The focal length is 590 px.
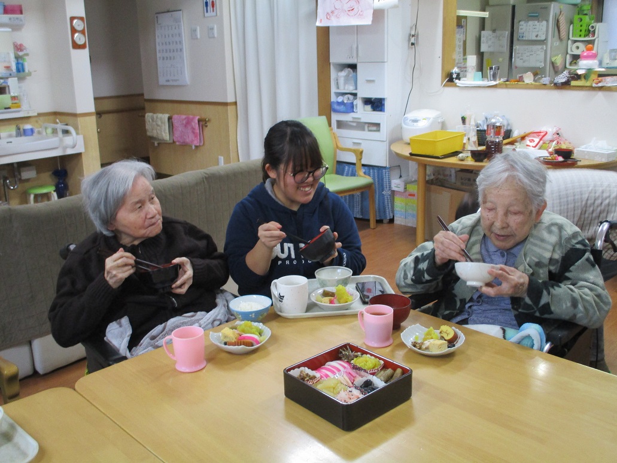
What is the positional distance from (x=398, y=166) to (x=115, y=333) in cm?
360

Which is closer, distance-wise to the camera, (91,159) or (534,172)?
(534,172)

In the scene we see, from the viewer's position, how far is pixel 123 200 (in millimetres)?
1769

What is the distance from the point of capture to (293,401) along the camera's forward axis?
122 cm

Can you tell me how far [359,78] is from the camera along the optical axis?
4.84 meters

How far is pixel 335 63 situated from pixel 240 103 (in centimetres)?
114

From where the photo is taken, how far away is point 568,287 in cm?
160

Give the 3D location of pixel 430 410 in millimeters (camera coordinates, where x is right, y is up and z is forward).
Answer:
(243, -357, 1174)

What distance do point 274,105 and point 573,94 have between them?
2.55m

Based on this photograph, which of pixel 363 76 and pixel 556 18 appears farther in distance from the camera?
pixel 556 18

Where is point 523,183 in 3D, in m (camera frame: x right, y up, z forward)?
(0.60, 0.13, 1.65)

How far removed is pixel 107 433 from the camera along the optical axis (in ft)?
3.73

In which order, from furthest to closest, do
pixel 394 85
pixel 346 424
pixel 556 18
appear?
pixel 556 18
pixel 394 85
pixel 346 424

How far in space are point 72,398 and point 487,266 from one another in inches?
40.1

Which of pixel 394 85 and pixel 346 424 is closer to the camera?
pixel 346 424

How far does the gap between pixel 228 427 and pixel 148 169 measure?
101 centimetres

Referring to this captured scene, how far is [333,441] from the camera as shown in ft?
3.56

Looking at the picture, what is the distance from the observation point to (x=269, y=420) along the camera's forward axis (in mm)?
1157

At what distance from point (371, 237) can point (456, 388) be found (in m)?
3.40

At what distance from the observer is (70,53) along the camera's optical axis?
4.89 meters

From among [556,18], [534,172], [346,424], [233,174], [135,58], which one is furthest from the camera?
[135,58]

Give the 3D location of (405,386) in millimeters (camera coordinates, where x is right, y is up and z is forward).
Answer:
(197, -315, 1195)

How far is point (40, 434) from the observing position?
1143 millimetres
